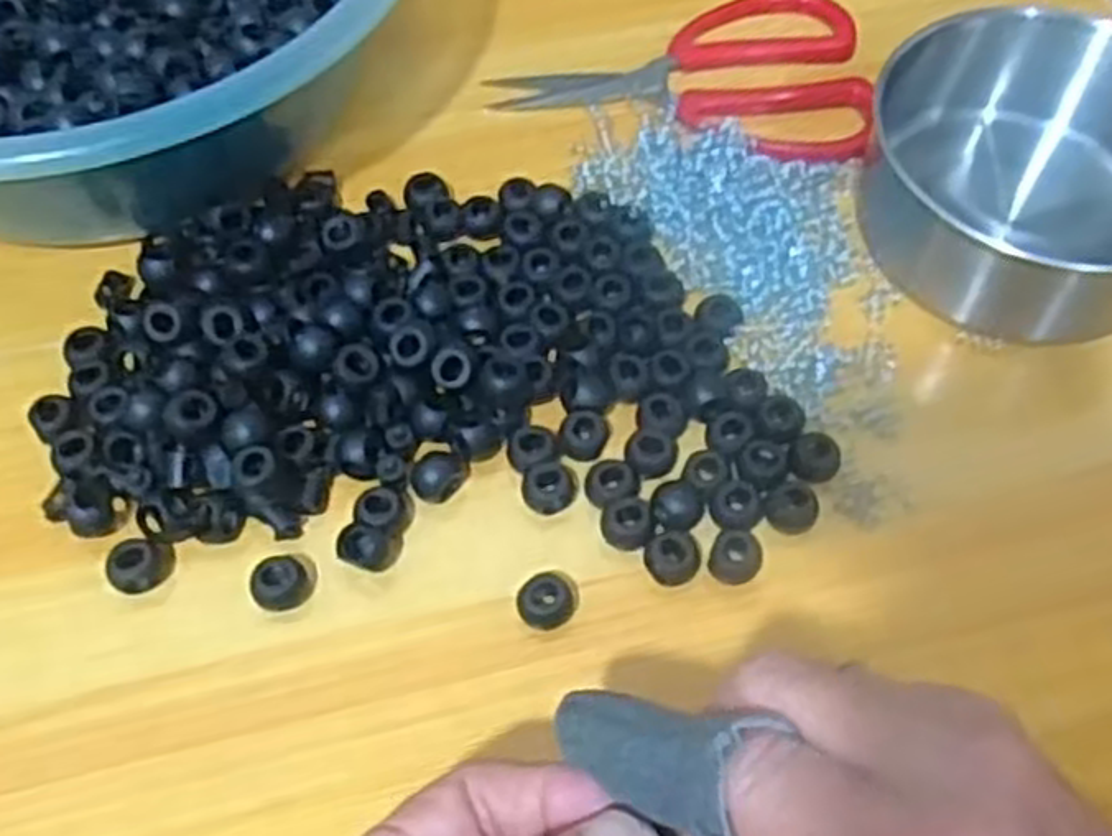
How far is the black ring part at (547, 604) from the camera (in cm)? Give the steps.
Endpoints: (515, 600), (578, 600)
Real span ~ 2.0 cm
Span in pixels = 578 - 515 = 63 px
Focal length ~ 1120 px
Distance from the camera = focal length * real span / span in pixels = 1120 * 2.0 / 63 = 35.6 cm
